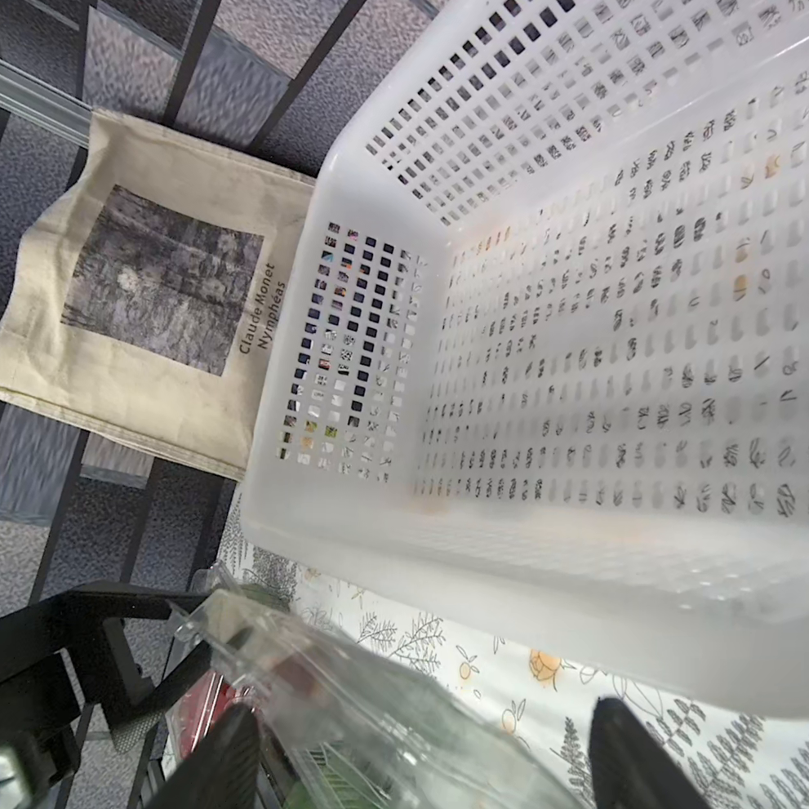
fingertips → the white perforated plastic basket at pixel [640, 417] (inches): 7.4
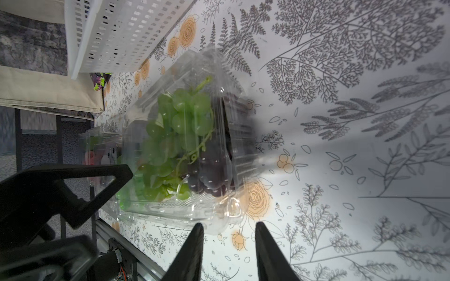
fingertips → the white perforated plastic basket at pixel [114, 30] (inches): 10.8
